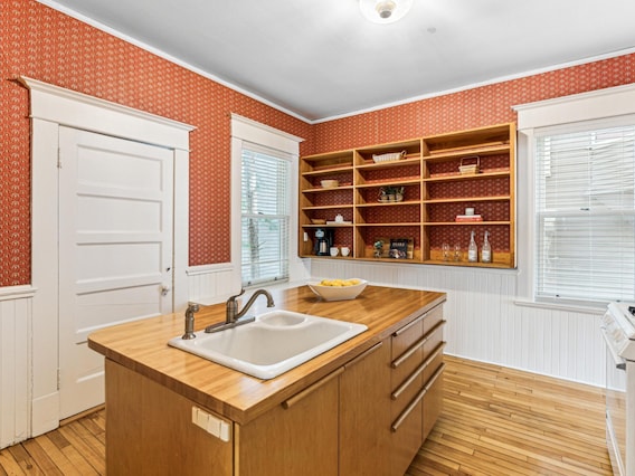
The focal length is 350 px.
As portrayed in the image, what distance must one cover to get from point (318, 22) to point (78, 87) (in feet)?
5.73

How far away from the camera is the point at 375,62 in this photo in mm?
3080

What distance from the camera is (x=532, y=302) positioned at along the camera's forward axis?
3174mm

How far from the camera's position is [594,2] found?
223cm

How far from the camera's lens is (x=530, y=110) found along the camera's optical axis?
3.16 meters

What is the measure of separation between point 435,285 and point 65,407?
3.31m

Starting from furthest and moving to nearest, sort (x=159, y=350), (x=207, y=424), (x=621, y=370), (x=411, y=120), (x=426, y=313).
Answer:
1. (x=411, y=120)
2. (x=426, y=313)
3. (x=621, y=370)
4. (x=159, y=350)
5. (x=207, y=424)

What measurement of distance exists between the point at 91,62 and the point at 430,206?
127 inches

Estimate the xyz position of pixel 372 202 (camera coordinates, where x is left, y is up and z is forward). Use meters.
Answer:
(-0.67, 0.42, 4.16)

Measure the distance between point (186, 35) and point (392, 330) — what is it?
264cm

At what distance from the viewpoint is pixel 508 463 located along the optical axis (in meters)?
1.96

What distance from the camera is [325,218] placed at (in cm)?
467

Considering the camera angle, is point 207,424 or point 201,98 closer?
point 207,424

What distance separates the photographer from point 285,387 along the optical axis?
1.00 m

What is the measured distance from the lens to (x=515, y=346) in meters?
3.28

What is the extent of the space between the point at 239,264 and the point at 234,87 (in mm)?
1814

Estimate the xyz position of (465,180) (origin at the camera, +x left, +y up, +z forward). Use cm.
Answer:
(-152, 59, 353)

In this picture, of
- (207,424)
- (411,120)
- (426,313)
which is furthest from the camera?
(411,120)

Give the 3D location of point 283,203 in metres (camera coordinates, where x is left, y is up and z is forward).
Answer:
(0.42, 0.42, 4.38)

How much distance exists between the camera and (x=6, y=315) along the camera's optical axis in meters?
2.20

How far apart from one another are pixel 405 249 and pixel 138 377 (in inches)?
123

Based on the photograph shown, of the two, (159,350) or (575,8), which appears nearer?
(159,350)

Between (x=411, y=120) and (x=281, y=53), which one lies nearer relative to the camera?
(x=281, y=53)
